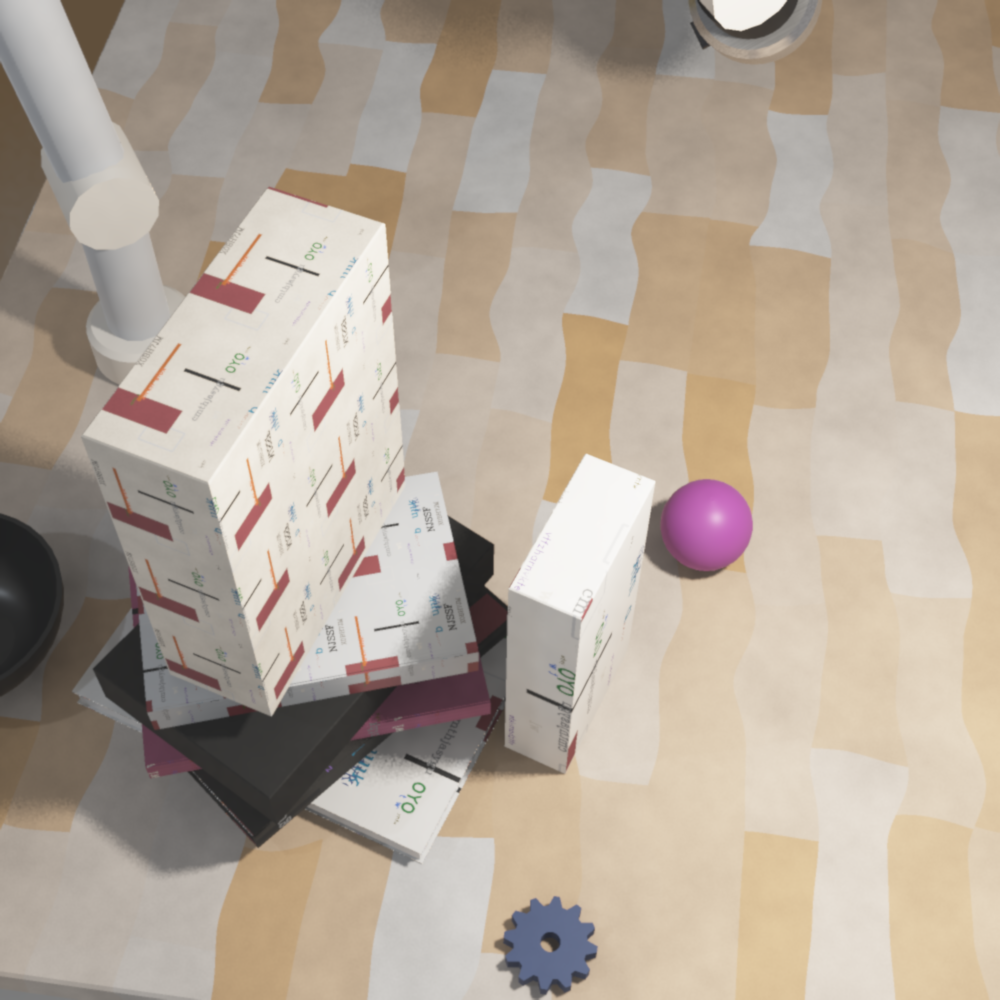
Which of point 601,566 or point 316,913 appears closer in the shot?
point 601,566

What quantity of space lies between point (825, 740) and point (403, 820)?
0.251 m

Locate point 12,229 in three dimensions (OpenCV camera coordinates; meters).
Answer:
(-0.793, -0.440, 2.406)

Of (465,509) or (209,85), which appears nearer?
(465,509)

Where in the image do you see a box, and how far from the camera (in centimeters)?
(258, 446), 62.0 centimeters

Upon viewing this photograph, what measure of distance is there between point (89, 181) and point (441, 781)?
1.320 ft

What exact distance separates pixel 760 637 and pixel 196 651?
13.93 inches

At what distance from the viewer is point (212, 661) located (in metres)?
0.731

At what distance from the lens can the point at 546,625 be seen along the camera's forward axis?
2.375 ft

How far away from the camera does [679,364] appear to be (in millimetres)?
1024

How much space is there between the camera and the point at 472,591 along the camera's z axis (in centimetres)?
85.4

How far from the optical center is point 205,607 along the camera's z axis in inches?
26.87

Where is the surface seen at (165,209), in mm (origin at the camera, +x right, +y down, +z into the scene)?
(-250, -217, 1106)

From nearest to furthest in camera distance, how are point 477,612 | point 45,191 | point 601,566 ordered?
point 601,566, point 477,612, point 45,191

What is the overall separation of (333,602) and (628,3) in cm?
68.9

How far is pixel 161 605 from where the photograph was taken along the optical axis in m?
0.702

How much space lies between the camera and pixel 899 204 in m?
1.115

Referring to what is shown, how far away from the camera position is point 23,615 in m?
0.901
